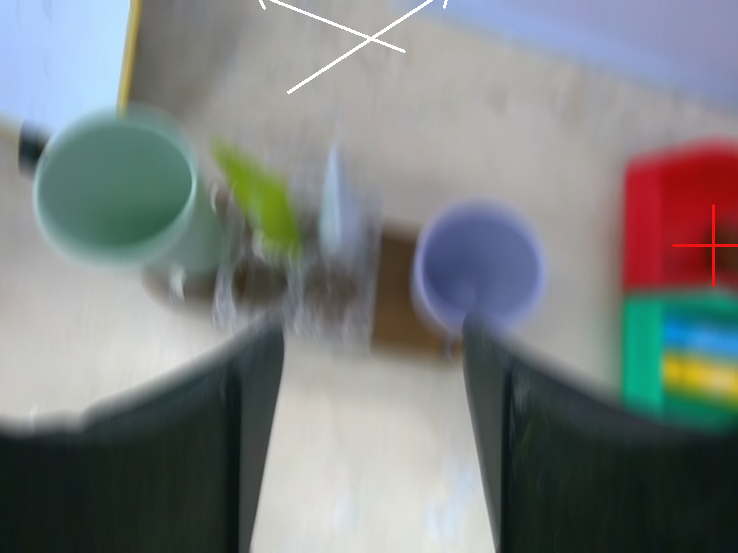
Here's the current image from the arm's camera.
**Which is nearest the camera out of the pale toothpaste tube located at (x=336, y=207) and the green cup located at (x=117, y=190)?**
the pale toothpaste tube

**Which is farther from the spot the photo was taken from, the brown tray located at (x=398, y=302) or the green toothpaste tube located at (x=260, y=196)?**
the brown tray

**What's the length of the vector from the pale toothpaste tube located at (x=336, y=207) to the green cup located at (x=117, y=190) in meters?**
0.17 m

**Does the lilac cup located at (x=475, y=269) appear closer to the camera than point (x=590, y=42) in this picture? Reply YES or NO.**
YES

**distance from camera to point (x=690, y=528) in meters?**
0.05 m

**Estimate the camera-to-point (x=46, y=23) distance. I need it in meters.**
0.35 m

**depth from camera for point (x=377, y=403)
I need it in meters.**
0.38 m

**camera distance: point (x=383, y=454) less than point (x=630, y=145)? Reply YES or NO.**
YES

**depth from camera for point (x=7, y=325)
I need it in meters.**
0.37 m

